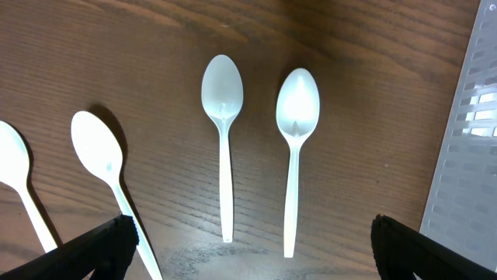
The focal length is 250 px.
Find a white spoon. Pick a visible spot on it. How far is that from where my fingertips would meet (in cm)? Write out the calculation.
Where the fingertips would meet: at (247, 230), depth ≈ 9.5 cm
White spoon: at (221, 82), depth ≈ 22.3 cm
Forward = object depth − fingertip depth = 22.3 − 9.5 = 12.8 cm
Right of the fingertips ≈ -2.4 cm
Down from the fingertips ≈ -8.5 cm
Distance = √(forward² + right² + down²) = √(12.8² + (-2.4)² + (-8.5)²) = 15.6 cm
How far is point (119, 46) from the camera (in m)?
0.230
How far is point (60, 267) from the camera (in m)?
0.061
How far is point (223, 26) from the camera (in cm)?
22.9
